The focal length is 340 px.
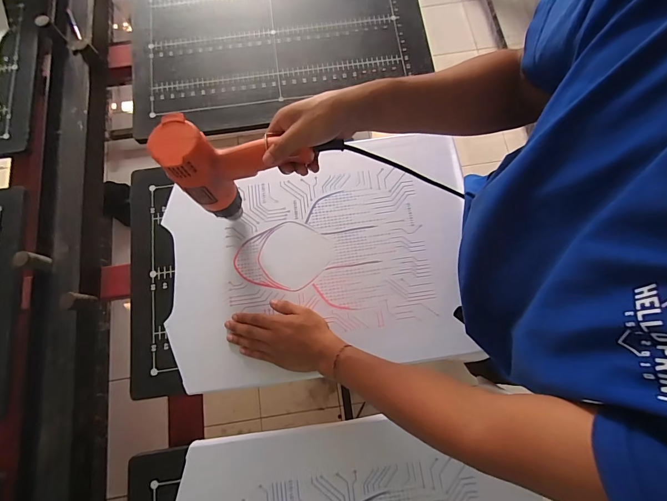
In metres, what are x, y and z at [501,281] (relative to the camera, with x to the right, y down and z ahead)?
(0.198, 0.036, 0.406)

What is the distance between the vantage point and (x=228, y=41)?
71.5 centimetres

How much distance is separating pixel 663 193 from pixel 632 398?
0.13 meters

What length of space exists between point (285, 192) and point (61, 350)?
44.2 cm

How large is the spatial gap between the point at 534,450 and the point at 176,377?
1.650ft

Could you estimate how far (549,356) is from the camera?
11.68 inches

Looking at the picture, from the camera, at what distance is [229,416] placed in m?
1.37

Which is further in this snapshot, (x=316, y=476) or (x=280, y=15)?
(x=280, y=15)

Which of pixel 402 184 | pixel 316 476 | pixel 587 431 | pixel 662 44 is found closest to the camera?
pixel 662 44

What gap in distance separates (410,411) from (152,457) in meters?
0.41

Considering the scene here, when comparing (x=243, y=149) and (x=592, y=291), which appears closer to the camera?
(x=592, y=291)

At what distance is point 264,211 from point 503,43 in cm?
180.5

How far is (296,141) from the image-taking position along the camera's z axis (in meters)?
0.40

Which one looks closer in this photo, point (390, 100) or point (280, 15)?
point (390, 100)

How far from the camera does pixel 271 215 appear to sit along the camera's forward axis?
616 millimetres

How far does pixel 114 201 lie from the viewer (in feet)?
5.04

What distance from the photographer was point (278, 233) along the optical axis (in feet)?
1.99

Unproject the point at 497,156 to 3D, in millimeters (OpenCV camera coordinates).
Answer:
(380, -217, 797)

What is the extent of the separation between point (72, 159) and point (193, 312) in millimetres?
387

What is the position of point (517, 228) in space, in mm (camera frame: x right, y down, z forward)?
(193, -24, 360)

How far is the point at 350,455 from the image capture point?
51.9 cm

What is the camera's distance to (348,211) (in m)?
0.62

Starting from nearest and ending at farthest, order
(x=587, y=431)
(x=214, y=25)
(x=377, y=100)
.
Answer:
1. (x=587, y=431)
2. (x=377, y=100)
3. (x=214, y=25)
